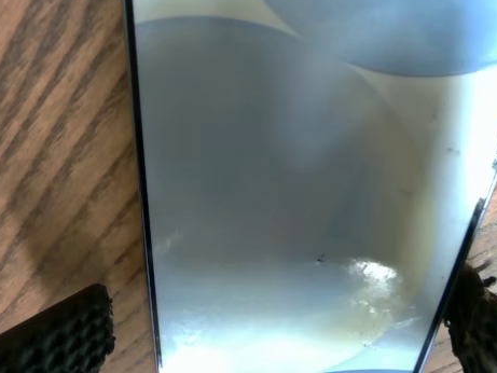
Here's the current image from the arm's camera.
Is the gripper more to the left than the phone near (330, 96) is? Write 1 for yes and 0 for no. 1
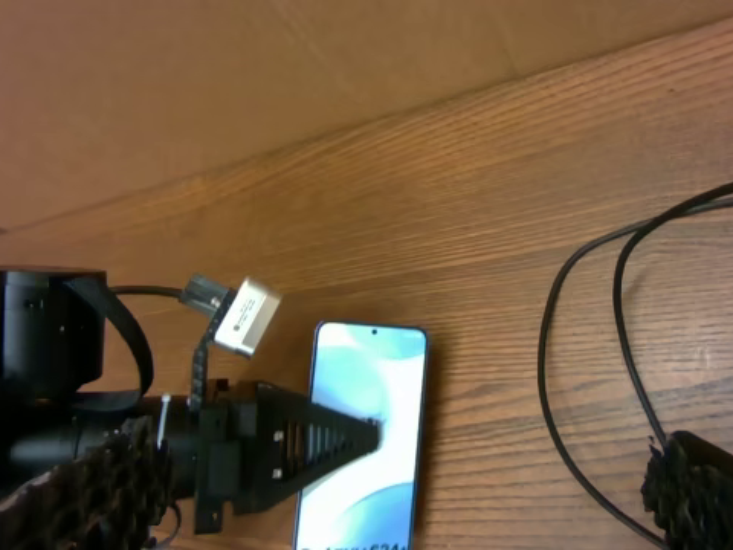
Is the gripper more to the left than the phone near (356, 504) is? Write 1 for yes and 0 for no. 0
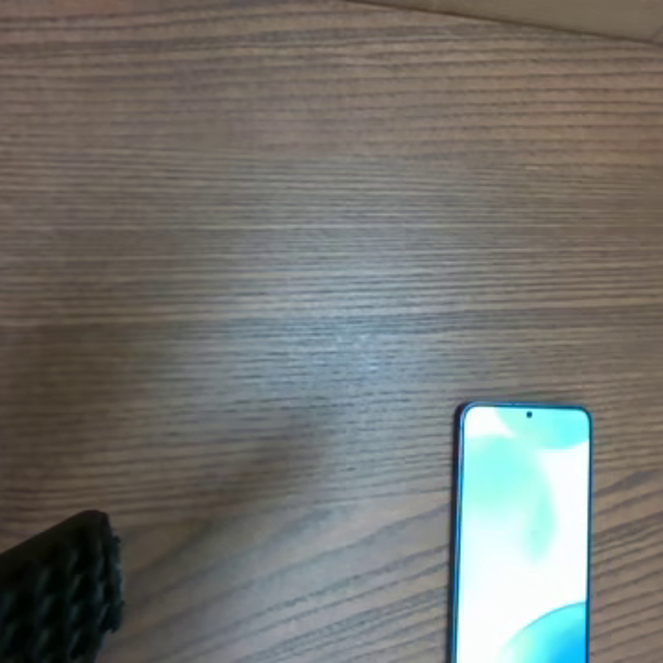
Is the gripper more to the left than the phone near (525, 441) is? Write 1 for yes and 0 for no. 1
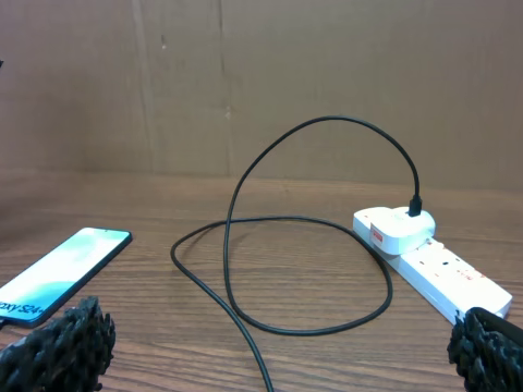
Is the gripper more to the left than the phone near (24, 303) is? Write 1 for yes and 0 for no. 0
